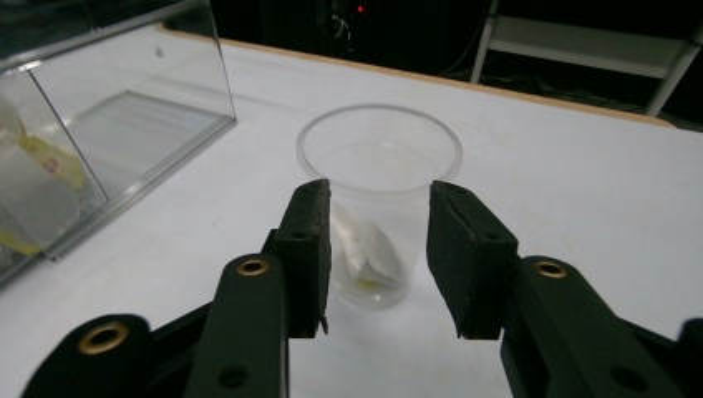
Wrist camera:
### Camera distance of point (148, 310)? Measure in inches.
Looks like 7.8 in.

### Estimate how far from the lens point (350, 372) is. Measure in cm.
That's 17.5 cm.

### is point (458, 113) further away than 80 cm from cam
no

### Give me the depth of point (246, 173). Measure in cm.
I'd estimate 28.9 cm.

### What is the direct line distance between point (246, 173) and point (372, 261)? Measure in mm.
Close to 159 mm.

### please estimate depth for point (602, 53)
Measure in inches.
Close to 56.3 in.

